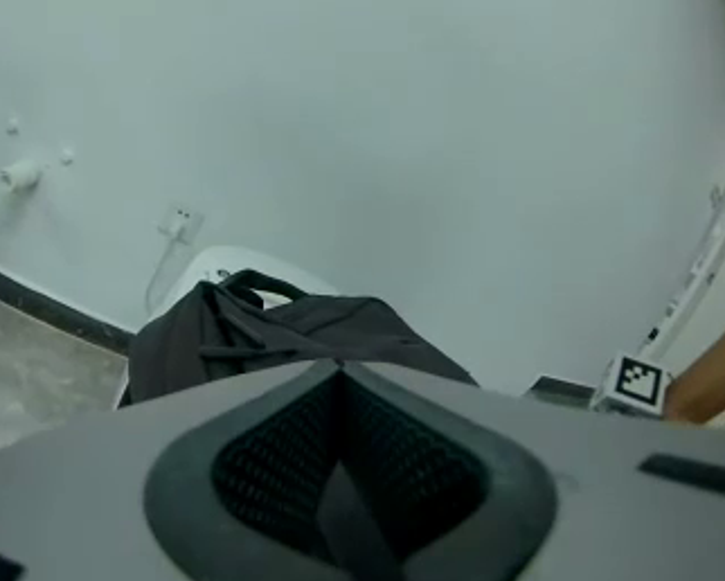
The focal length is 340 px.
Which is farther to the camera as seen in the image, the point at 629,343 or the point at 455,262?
the point at 629,343

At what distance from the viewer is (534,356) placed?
149.6 cm

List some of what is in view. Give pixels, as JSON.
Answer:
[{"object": "backpack", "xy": [291, 334]}]

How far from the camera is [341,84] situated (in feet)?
1.99

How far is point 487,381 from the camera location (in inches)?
57.37

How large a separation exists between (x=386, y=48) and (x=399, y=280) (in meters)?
0.60

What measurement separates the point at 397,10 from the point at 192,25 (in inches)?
16.68

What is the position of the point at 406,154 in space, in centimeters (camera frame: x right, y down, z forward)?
(10.7, -31.2, 74.3)

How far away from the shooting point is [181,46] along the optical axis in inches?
18.45

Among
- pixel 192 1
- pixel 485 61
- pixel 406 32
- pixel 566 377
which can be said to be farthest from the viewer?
pixel 566 377

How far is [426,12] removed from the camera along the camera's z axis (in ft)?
1.84

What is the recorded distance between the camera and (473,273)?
103.8 centimetres

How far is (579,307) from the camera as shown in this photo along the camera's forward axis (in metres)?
1.42

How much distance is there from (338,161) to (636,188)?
4.054 feet

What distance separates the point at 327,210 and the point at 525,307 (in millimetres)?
878

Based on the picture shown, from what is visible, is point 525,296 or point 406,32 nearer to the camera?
point 406,32

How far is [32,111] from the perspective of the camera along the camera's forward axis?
1.420ft

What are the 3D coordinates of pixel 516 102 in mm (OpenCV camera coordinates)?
(415, -464, 753)
